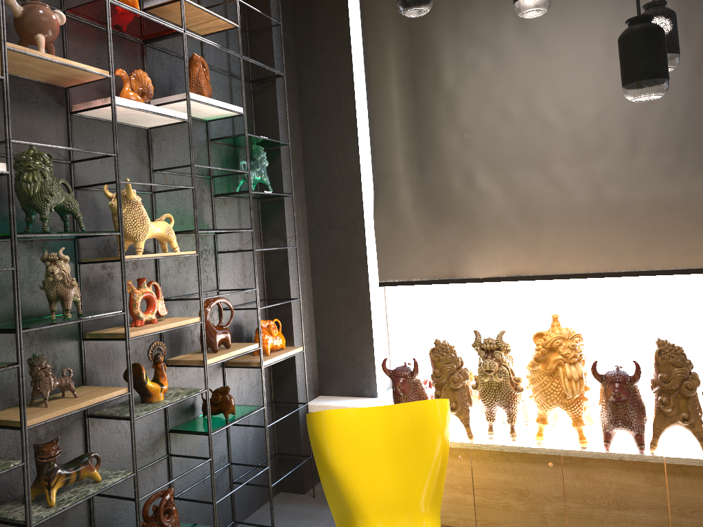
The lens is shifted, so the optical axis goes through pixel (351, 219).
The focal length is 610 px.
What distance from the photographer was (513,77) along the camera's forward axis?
12.1 ft

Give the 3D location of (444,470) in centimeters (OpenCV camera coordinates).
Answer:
(41, 110, 265)

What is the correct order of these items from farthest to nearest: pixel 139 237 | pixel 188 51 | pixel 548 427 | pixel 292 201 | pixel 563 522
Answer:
pixel 292 201 → pixel 188 51 → pixel 548 427 → pixel 563 522 → pixel 139 237

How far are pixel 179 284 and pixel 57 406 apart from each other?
106 centimetres

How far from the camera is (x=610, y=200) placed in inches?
136

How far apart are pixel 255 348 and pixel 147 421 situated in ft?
2.27

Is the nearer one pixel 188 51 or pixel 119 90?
pixel 119 90

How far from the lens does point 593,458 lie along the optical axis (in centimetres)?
293

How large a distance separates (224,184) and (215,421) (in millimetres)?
1387

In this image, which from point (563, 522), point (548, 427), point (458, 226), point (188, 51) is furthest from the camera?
point (458, 226)

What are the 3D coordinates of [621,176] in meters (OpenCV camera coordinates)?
(1.53, -0.25, 3.44)

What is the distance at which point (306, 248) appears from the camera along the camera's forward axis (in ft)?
13.9

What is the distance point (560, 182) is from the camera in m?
3.58

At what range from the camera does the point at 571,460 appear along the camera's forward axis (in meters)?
2.97

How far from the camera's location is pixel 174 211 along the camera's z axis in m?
3.29

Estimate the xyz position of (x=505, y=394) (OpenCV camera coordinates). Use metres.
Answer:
(0.79, 0.90, 3.11)

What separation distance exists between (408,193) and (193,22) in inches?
65.5

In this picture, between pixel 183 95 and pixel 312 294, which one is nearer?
pixel 183 95

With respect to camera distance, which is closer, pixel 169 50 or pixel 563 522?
pixel 563 522

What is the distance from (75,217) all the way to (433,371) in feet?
6.24

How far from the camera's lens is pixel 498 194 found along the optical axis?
3.71 metres

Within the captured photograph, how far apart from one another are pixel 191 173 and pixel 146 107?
0.40 m

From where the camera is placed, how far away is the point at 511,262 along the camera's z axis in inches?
145
